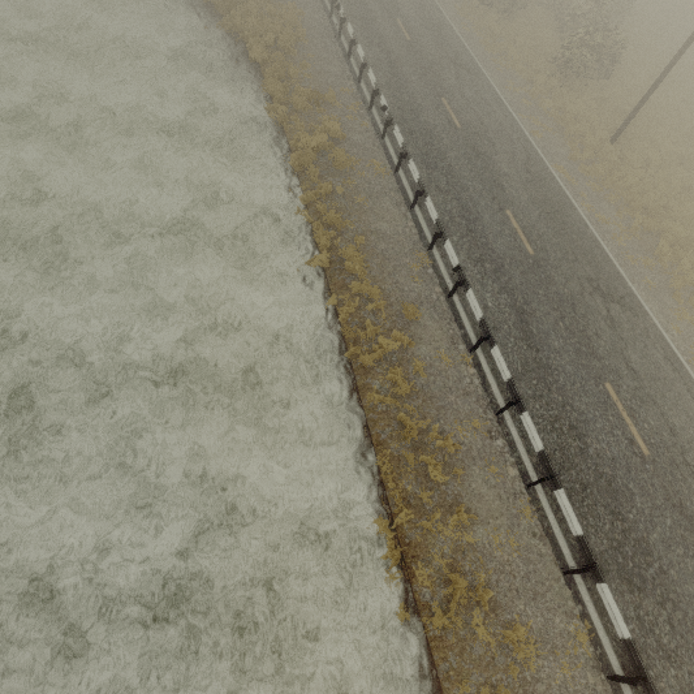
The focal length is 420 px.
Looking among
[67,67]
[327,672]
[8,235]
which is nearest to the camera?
[327,672]

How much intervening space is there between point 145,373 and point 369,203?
9.16m

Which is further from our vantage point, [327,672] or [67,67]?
[67,67]

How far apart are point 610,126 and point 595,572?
22.0 meters

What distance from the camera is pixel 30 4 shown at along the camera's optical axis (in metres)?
18.6

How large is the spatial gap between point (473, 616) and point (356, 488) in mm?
3655

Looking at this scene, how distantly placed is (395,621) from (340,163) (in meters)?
14.1

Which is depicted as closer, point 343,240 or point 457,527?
point 457,527

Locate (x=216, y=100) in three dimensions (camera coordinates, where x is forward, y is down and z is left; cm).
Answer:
(1720, -992, 519)

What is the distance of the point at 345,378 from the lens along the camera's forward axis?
37.8 feet

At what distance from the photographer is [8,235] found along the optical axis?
1262 cm

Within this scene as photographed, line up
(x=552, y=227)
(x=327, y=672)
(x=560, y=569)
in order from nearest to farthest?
1. (x=327, y=672)
2. (x=560, y=569)
3. (x=552, y=227)

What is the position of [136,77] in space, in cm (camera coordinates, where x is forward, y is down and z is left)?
(1729, -1078, 837)

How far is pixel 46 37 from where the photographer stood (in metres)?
17.7

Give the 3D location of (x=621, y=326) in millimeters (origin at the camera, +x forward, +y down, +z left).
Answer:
(13437, -699, -9265)

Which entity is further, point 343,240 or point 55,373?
point 343,240

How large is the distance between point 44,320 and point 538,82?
24642 millimetres

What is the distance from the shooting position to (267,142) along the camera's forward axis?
53.4 ft

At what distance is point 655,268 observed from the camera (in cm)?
1569

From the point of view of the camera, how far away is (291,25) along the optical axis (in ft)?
66.9

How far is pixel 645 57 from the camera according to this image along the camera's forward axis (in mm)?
26830

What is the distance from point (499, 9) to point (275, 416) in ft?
97.2

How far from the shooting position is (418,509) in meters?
9.70
